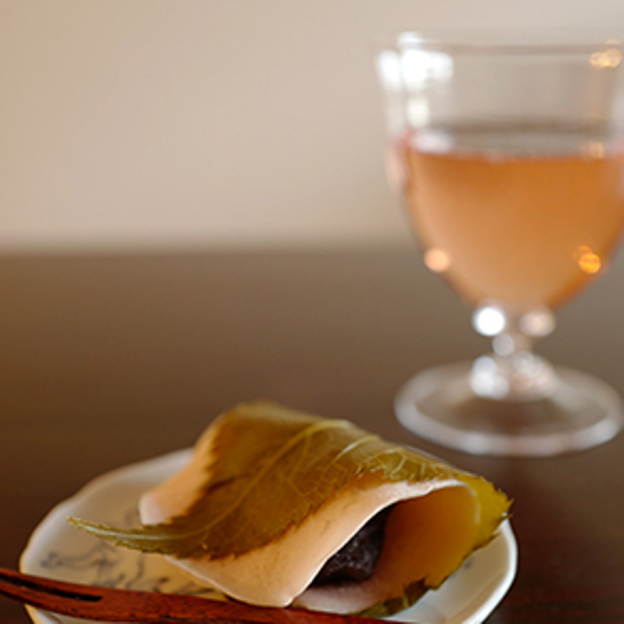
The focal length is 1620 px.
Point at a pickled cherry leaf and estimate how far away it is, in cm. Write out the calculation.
Position in the image: (287, 482)
Edges: (71, 521), (487, 482)
Size in pixels = sqrt((487 - 71)^2 + (521 - 482)^2) = 418 px
Actual size: about 10.0 cm
Distance from the camera = focal length * actual size / size in pixels = 1620 * 10.0 / 418 = 38.8 cm
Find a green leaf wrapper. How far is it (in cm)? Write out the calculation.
Position in the image: (310, 512)
Edges: (73, 521), (501, 521)
Size in pixels = 501 - 73 = 428 px
Actual size: about 10.1 cm
Distance from the camera = focal length * actual size / size in pixels = 1620 * 10.1 / 428 = 38.2 cm
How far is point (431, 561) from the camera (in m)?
0.38
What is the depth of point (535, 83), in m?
0.53
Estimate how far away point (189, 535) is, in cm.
38.0
